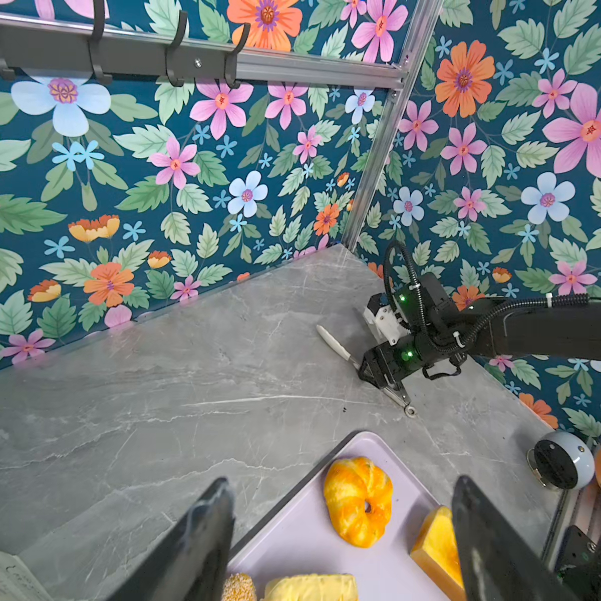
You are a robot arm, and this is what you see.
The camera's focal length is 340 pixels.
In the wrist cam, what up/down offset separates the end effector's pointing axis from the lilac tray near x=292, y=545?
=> 37.7 cm down
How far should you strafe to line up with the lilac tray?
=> 6.6 cm left
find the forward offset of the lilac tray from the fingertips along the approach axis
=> about 20.1 cm
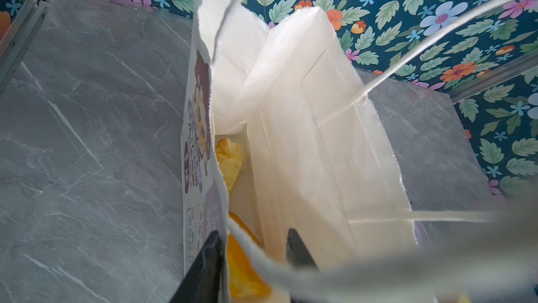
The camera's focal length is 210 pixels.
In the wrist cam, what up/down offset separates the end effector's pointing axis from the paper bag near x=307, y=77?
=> 3.8 cm up
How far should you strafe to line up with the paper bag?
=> 4.9 cm right
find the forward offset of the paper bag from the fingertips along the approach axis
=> about 11.9 cm
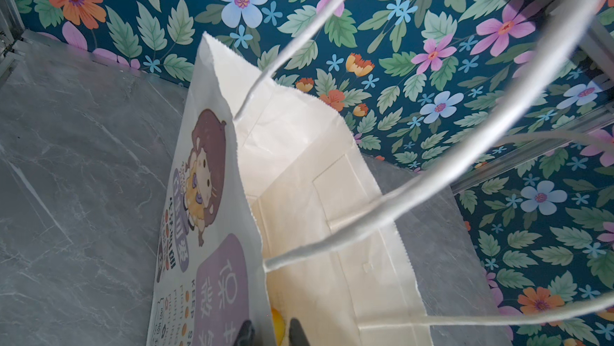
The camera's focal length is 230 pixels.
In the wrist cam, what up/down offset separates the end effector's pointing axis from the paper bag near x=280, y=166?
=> 0.7 cm up
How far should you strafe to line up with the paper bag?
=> 1.0 cm right
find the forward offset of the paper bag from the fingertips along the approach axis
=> about 16.9 cm
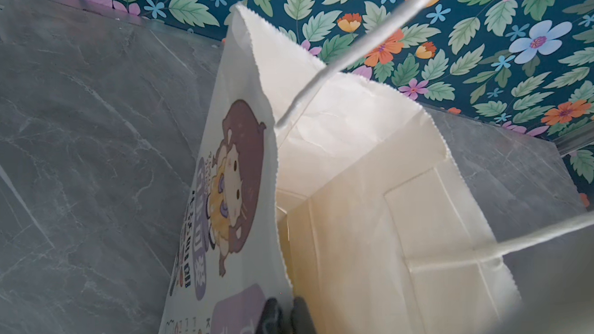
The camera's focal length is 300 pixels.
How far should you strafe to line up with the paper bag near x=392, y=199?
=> 7.9 cm right
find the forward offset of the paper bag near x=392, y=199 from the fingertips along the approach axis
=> about 11.6 cm
